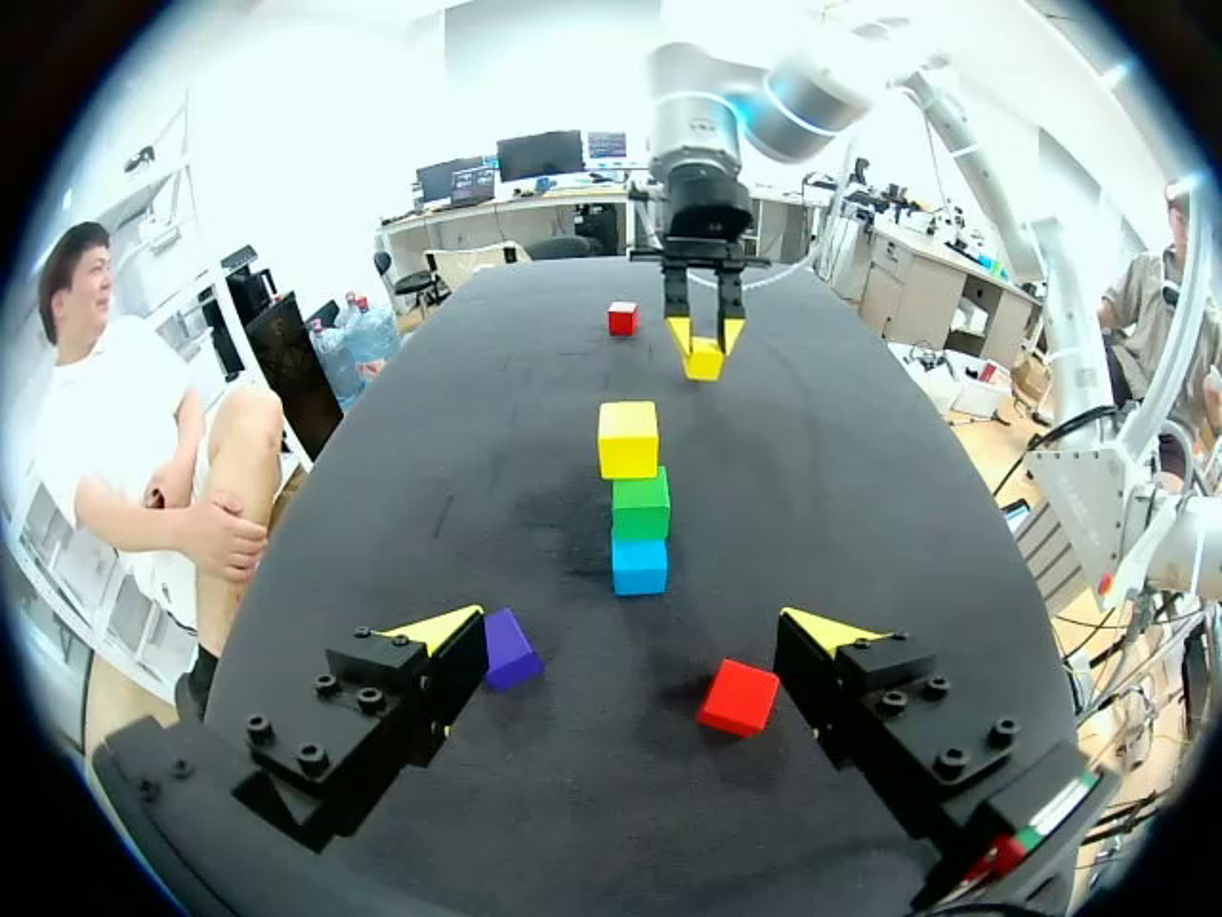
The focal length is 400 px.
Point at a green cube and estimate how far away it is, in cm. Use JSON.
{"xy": [638, 501], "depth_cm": 21.1}
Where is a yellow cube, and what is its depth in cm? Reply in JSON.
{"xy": [625, 421], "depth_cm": 21.3}
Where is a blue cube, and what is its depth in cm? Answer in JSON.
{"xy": [638, 562], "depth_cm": 21.7}
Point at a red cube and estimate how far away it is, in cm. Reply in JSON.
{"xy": [739, 698], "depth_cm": 16.3}
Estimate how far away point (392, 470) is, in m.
0.314
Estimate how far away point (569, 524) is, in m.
0.276
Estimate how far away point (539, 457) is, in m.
0.324
